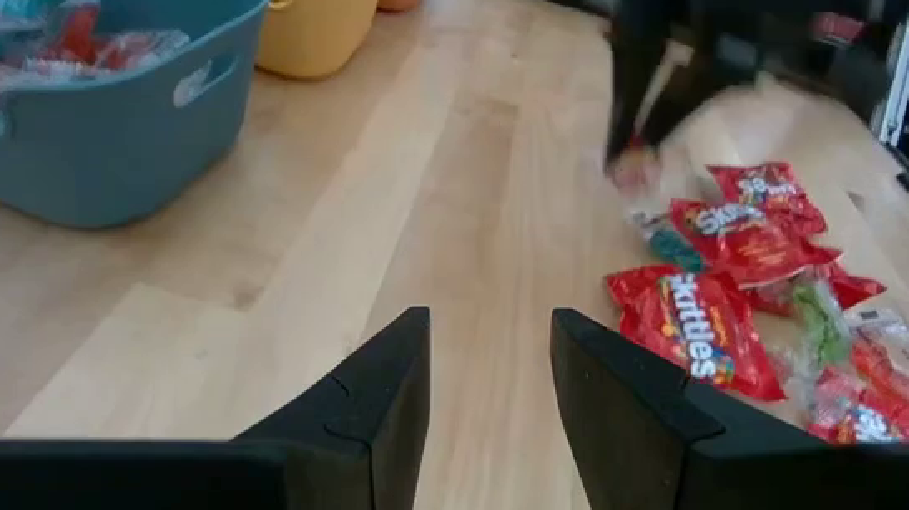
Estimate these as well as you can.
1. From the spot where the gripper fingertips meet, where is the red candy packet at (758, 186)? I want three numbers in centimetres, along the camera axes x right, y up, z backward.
(20.2, 5.3, -26.0)
